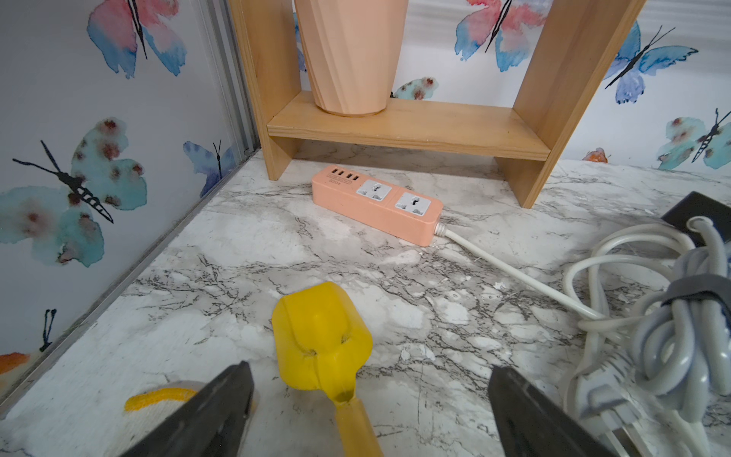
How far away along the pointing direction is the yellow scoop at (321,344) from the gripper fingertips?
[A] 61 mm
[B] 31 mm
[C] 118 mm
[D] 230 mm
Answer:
[A] 61 mm
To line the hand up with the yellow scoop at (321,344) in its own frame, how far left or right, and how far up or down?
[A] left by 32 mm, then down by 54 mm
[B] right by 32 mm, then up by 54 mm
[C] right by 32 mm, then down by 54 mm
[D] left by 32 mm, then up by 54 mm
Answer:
[A] left by 32 mm, then down by 54 mm
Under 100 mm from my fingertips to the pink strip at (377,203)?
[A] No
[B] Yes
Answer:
[A] No
